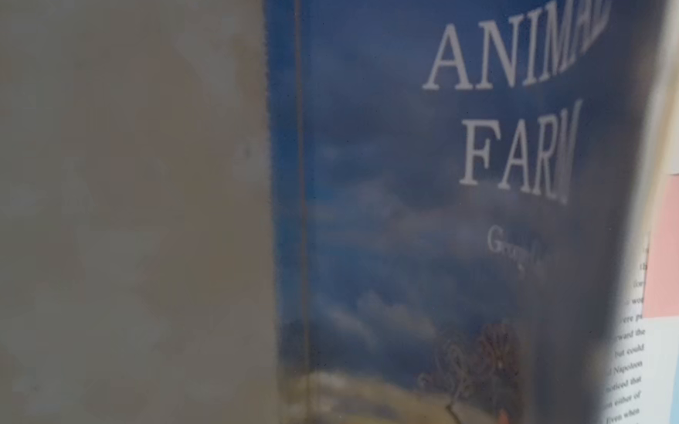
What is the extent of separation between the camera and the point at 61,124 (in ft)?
0.384

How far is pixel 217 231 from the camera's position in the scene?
130mm

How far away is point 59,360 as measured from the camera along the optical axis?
128 mm

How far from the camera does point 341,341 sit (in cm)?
13.9

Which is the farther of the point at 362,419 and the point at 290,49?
the point at 362,419

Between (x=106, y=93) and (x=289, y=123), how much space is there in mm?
35

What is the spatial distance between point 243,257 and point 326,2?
0.192 feet

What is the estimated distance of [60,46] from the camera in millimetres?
114

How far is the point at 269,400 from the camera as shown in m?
0.144

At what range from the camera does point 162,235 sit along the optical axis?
0.127 m

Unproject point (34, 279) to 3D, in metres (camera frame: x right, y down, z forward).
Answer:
(-0.056, 0.011, 0.123)

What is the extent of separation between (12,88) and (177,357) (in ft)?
0.199

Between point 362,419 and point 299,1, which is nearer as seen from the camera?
point 299,1

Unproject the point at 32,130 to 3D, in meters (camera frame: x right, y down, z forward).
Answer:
(-0.055, -0.015, 0.116)

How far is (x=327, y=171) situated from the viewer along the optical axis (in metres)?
0.130

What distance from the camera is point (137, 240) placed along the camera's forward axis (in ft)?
0.414

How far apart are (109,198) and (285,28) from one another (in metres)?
0.048

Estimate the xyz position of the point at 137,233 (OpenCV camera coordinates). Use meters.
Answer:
(-0.040, 0.003, 0.126)

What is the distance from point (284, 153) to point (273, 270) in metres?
0.027
